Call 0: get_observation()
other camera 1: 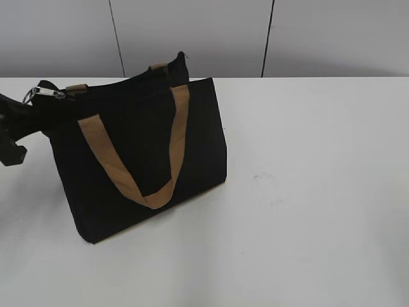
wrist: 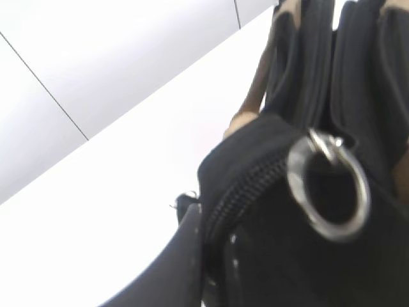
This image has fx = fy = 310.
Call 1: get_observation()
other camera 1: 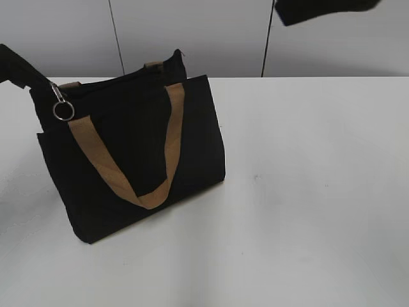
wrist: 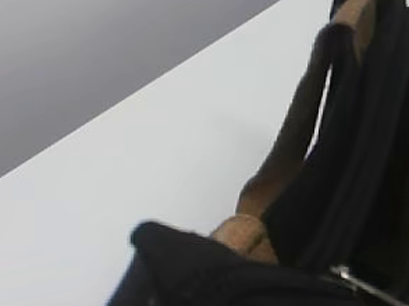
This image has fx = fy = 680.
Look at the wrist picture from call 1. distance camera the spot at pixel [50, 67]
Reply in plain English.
Close to 62.2 centimetres.
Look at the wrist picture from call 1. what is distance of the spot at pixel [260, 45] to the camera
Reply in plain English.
Somewhere near 55.3 centimetres.
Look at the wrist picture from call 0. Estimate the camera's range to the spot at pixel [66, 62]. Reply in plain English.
Roughly 45.5 centimetres from the viewpoint.
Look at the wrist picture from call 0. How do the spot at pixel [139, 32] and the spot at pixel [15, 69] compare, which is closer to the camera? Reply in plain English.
The spot at pixel [15, 69], by the look of it.
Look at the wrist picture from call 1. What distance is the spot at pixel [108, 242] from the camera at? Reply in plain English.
The depth is 45.1 centimetres.
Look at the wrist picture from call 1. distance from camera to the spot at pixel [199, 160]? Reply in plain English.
Roughly 48.1 centimetres from the viewpoint.
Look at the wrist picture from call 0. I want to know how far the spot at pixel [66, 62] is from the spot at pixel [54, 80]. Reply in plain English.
~3.2 centimetres
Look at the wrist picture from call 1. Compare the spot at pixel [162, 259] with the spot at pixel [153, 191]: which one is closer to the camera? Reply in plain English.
The spot at pixel [162, 259] is closest.
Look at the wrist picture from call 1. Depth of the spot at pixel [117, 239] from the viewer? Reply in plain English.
Around 45.1 centimetres.
